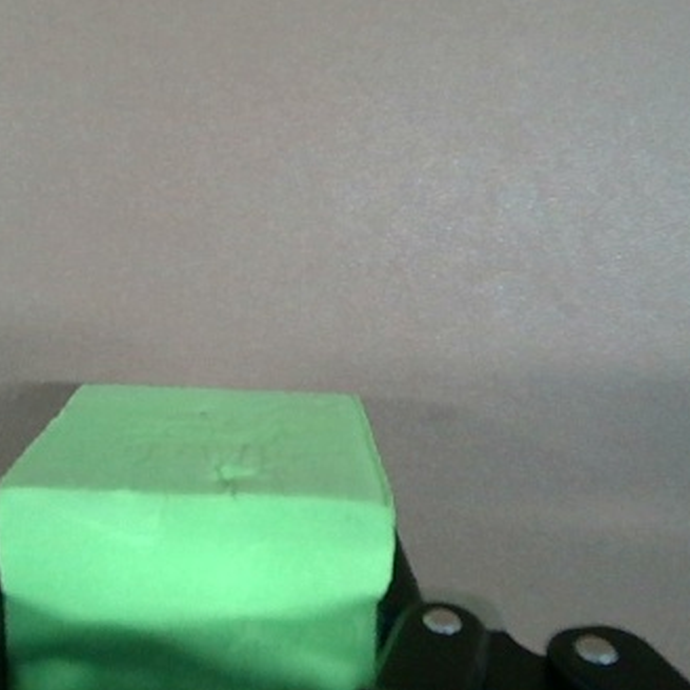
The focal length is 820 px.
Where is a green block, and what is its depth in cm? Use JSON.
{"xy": [196, 539], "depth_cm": 11.4}
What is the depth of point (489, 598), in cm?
20.9
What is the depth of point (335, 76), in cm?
20.8
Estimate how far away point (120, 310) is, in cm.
20.1
